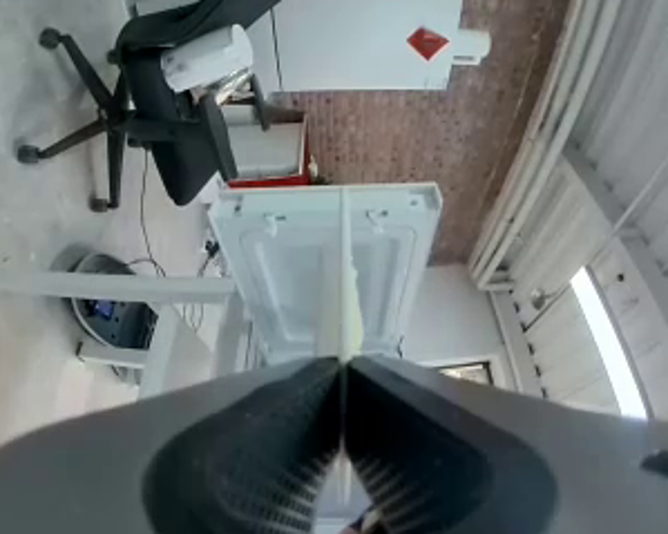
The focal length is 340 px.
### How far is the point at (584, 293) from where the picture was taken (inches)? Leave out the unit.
68.7

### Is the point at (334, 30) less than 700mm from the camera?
No.

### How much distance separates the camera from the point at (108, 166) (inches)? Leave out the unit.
38.3

